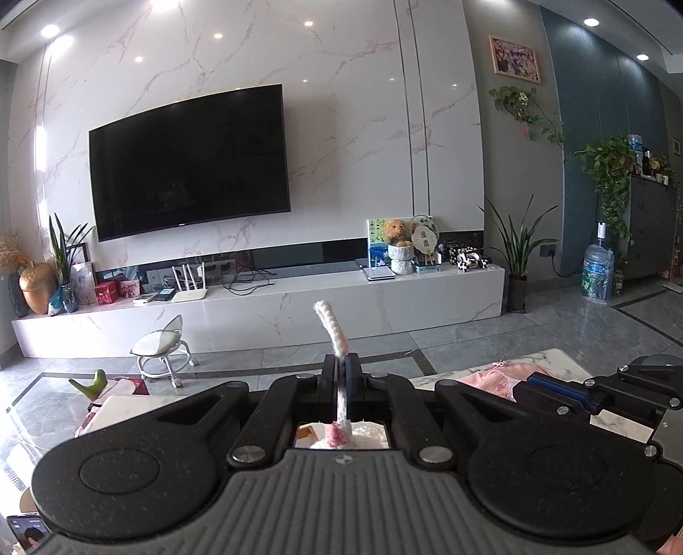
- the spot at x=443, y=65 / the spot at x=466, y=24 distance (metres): 0.42
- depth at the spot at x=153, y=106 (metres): 1.43
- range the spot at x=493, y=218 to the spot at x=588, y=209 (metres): 1.00
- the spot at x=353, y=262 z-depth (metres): 1.88
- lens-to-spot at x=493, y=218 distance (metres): 1.88
